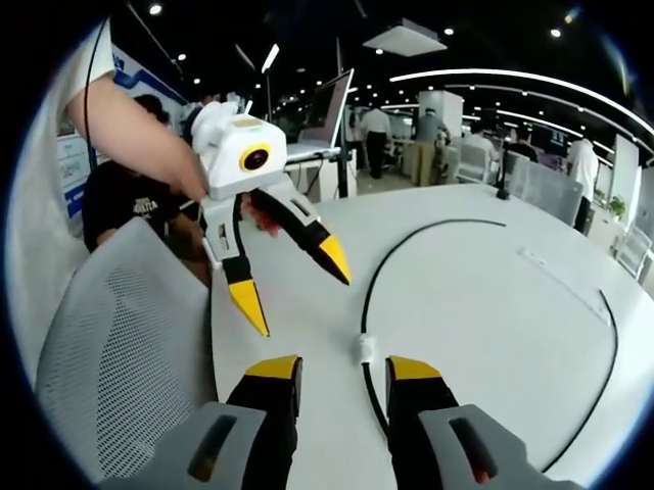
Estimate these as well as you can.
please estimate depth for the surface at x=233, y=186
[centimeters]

16.9cm

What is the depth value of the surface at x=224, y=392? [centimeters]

16.3cm

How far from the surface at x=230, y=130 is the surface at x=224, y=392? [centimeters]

24.0cm

